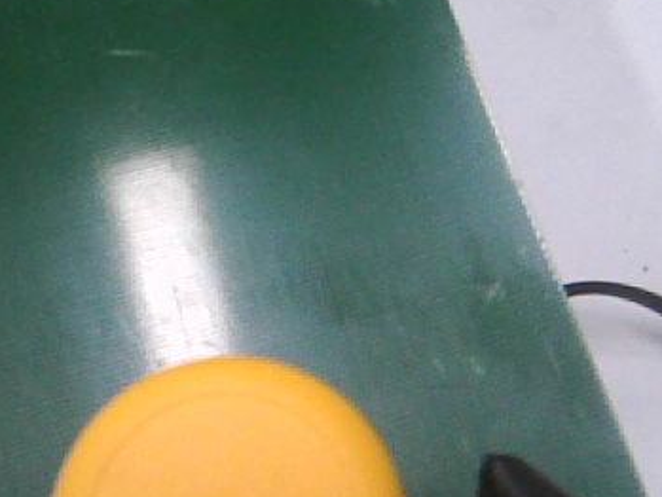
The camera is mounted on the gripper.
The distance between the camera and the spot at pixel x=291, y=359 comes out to 17.7 centimetres.
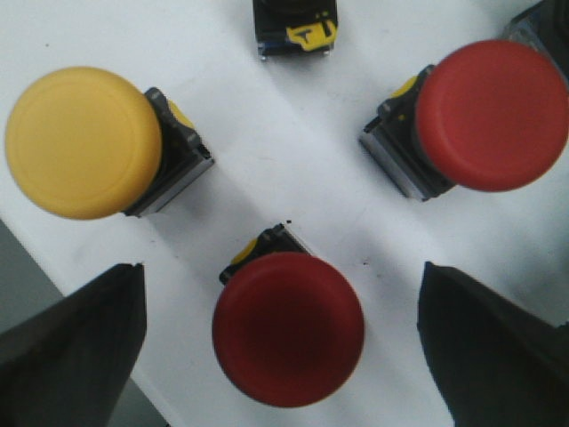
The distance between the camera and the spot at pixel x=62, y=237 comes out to 18.0 centimetres.
